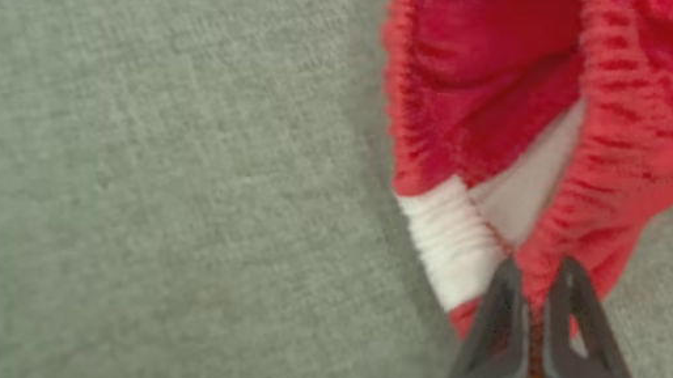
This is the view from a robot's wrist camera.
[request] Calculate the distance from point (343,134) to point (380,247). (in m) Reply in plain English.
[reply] A string stretched from point (343,134) to point (380,247) would measure 0.021 m.
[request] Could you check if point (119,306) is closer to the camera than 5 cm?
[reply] no
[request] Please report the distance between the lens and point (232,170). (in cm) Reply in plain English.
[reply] Seen from the camera, point (232,170) lies at a depth of 11.3 cm.
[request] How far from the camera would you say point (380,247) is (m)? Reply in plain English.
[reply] Along the camera's viewing axis, point (380,247) is 0.109 m out.
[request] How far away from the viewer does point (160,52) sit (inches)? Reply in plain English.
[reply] The distance between the lens and point (160,52) is 4.7 in.
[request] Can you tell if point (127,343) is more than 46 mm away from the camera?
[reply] yes
